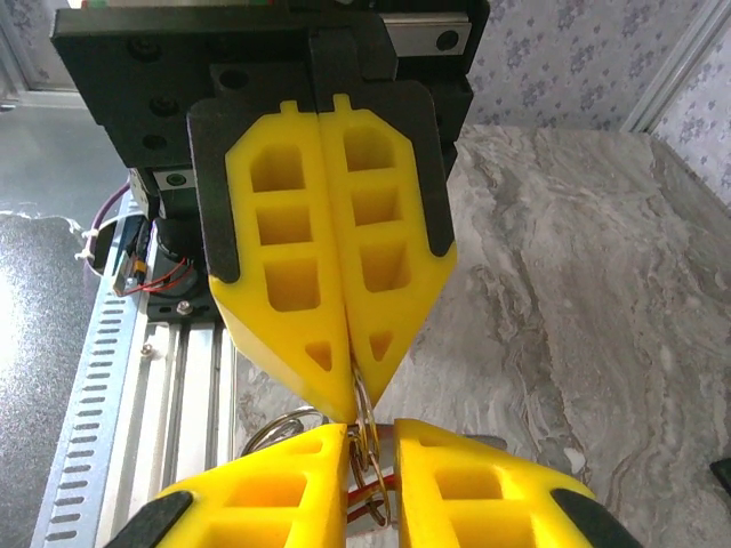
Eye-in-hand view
what depth is point [40, 200] at
In centimeters, please. Just the number. Answer: 48.5
what depth is point [292, 107] at
In centimeters, please. Just the number. Answer: 9.3
what depth is point [279, 489] at
In centimeters, please. Just the number. Answer: 7.3
what depth is point [249, 403] at
In centimeters, please. Just the number. Answer: 38.0
what depth is point [345, 246] at
In centimeters, please. Just the number. Answer: 9.0
